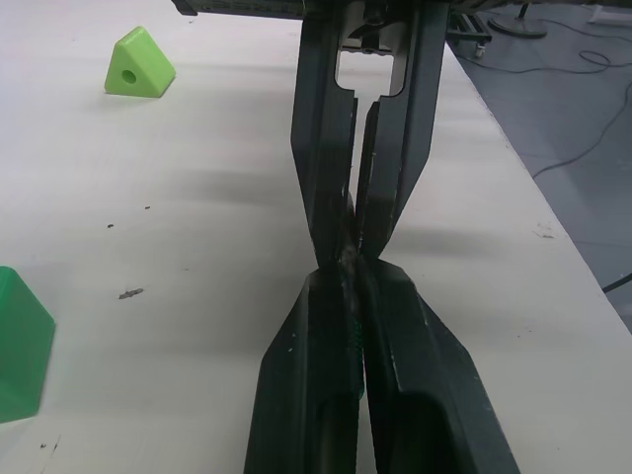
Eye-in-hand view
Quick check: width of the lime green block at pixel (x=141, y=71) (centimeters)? 3.6 centimeters
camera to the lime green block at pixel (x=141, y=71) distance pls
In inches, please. 8.2 inches
